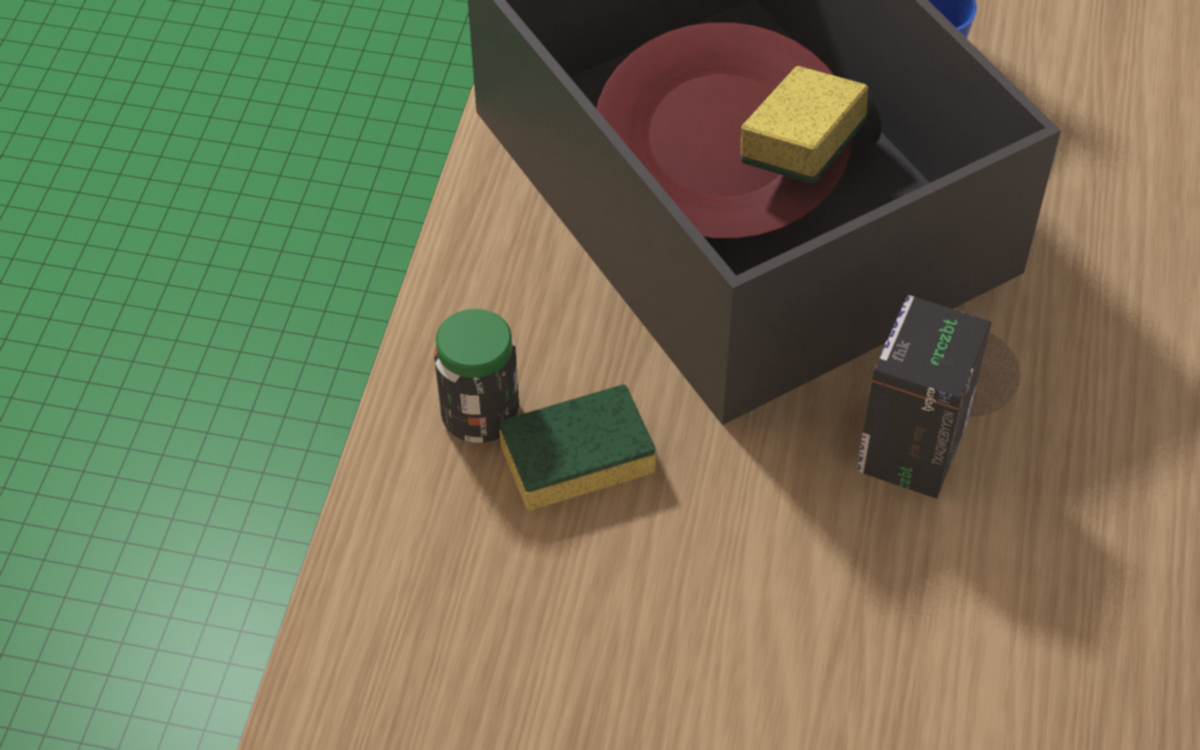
Give me the range from the camera to the box at [922, 396]. Reply in plain English.
Answer: The camera is 1.43 m from the box at [922, 396].
Based on this photo, what's the distance between the plate at [702, 119] and the box at [922, 396]? Reply in plain English.
Answer: About 0.36 m.
Depth-wise, how much farther is the spot at [399, 7] than the sponge at [803, 125]? Reply in plain English.
Answer: by 1.52 m
Can you see whether the spot at [564, 163] or the spot at [156, 199] is farther from the camera? Reply in plain English.
Answer: The spot at [156, 199], I'd say.
